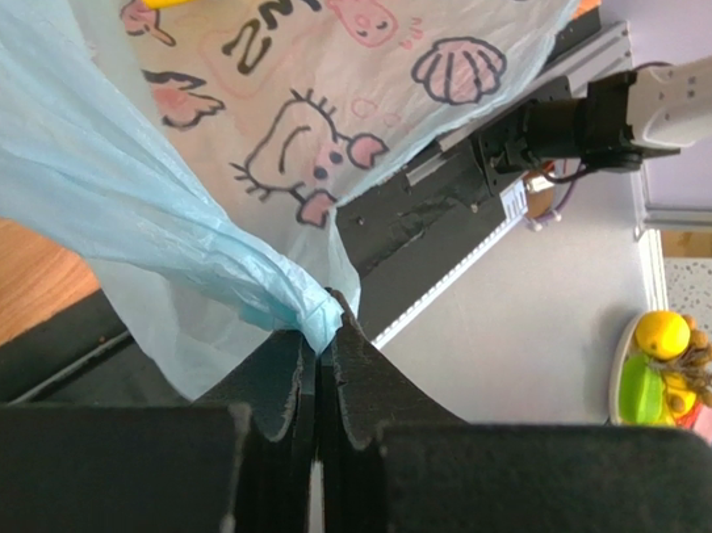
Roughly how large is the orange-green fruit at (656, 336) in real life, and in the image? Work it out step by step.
Real span ≈ 7.2 cm
Edge pixels: (635, 336), (690, 336)
Apparent span = 690 - 635 = 55 px
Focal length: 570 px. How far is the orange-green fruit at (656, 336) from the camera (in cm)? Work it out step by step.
Depth = focal length * real span / apparent span = 570 * 7.2 / 55 = 74.6 cm
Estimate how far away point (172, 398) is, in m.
0.356
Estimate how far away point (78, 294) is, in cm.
31.7
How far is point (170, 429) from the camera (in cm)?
3.3
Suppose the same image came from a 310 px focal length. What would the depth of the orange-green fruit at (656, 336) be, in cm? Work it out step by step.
Depth = focal length * real span / apparent span = 310 * 7.2 / 55 = 40.6 cm
